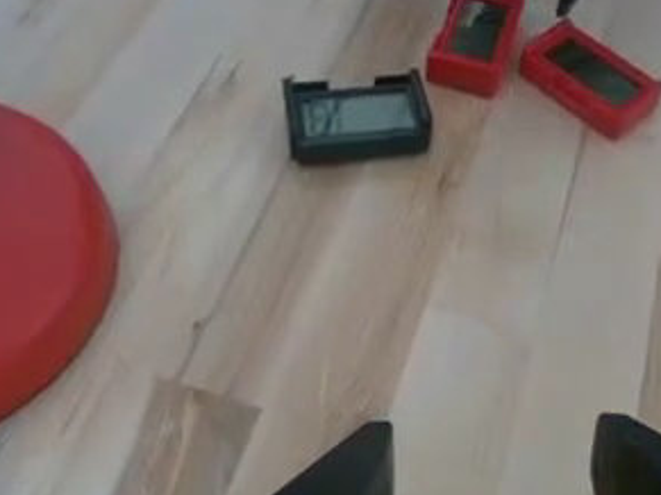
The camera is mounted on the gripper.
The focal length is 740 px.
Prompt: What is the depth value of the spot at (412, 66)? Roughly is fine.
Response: 36 centimeters

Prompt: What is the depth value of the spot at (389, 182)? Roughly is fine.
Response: 32 centimeters

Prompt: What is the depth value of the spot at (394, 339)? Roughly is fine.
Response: 28 centimeters

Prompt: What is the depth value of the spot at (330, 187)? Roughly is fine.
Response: 32 centimeters

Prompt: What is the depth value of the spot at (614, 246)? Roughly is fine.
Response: 30 centimeters

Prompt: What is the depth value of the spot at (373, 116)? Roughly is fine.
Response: 33 centimeters

